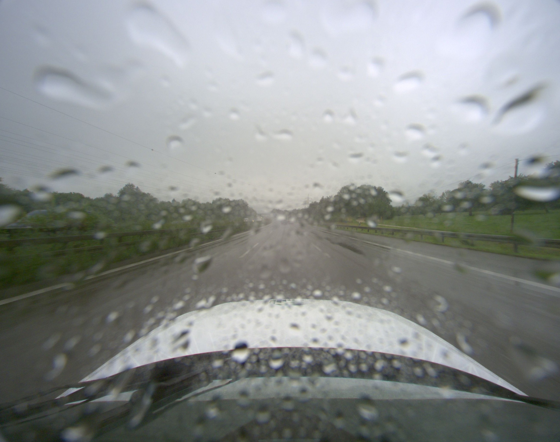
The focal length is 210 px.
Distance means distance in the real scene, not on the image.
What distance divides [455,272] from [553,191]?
245ft

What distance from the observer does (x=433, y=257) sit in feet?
27.1

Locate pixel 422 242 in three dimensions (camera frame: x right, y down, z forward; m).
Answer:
(8.96, 1.45, 13.60)

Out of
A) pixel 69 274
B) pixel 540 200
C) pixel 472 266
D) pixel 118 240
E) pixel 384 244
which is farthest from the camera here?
pixel 540 200

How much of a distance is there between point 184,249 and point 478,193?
247 ft

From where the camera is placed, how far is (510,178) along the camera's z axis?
1962 inches

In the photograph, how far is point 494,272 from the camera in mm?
5768

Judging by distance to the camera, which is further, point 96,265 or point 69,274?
point 96,265

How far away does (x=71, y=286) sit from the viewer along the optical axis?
6198mm

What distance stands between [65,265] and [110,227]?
16.0 feet

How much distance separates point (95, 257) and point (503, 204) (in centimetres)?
7475

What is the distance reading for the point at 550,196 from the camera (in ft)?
160

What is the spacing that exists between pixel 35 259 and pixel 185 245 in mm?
8133

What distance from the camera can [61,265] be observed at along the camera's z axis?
19.9ft

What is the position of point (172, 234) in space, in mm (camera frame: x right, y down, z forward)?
(-6781, 898, 12717)

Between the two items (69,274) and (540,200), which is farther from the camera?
(540,200)

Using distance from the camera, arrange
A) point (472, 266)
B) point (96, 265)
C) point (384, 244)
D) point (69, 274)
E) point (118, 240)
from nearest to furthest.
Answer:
point (69, 274) < point (472, 266) < point (96, 265) < point (118, 240) < point (384, 244)

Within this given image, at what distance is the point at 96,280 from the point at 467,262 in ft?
41.8

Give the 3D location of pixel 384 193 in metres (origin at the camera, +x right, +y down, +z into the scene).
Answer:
(36.78, -9.48, 76.50)

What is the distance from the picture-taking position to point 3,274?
15.8 feet

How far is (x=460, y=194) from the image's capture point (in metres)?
59.6

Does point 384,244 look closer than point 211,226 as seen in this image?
Yes

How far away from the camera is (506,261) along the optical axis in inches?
284
